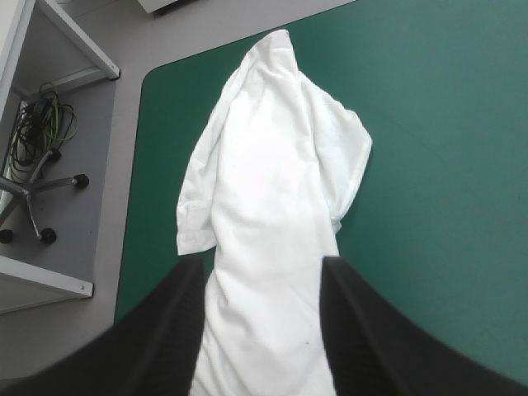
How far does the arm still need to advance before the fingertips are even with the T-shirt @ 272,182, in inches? Approx. 14.0 inches.
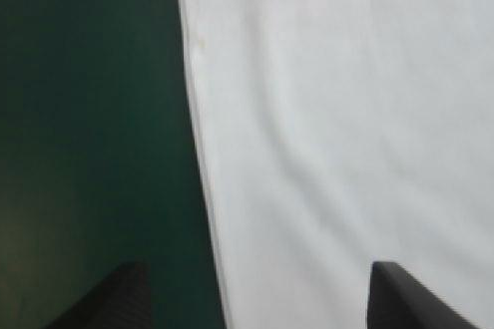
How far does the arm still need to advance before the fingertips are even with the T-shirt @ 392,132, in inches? Approx. 4.8 inches.
